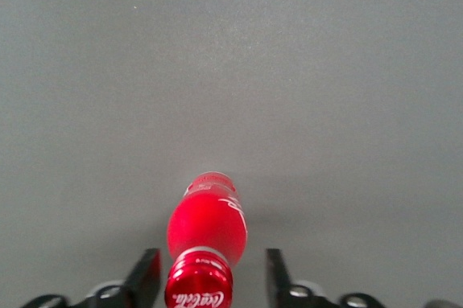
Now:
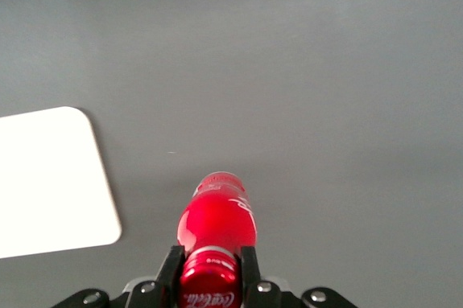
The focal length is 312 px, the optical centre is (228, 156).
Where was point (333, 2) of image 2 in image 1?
out of view
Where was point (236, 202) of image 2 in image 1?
moved
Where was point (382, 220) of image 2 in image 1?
hidden
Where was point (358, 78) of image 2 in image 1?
[252, 63]
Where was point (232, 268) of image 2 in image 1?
moved
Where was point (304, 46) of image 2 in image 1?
[154, 14]
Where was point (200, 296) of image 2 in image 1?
moved
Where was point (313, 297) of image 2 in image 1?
on the gripper
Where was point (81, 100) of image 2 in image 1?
out of view
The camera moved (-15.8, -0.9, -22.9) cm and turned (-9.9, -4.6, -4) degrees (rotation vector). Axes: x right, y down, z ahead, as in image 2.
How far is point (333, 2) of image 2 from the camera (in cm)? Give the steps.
Same point in image 1: out of view, so can't triangulate
Depth by eye ~ 47.7 cm
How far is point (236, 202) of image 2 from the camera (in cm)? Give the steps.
Same point in image 1: it moved, so can't triangulate
Depth by eye ~ 19.3 cm
